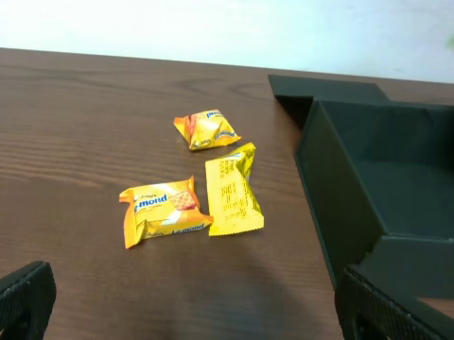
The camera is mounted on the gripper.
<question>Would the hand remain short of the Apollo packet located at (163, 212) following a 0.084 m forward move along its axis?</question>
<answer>yes</answer>
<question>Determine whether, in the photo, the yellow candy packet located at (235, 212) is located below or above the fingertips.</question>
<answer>above</answer>
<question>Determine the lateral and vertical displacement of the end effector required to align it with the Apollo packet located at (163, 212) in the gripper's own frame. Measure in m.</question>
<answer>left 0.026 m, then down 0.082 m</answer>
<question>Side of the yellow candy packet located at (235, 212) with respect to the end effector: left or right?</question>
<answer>right</answer>
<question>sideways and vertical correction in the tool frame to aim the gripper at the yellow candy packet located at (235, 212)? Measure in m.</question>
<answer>right 0.039 m, then down 0.085 m</answer>
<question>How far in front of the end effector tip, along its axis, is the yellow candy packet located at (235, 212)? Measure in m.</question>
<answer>0.163 m</answer>
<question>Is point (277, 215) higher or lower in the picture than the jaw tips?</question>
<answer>higher</answer>
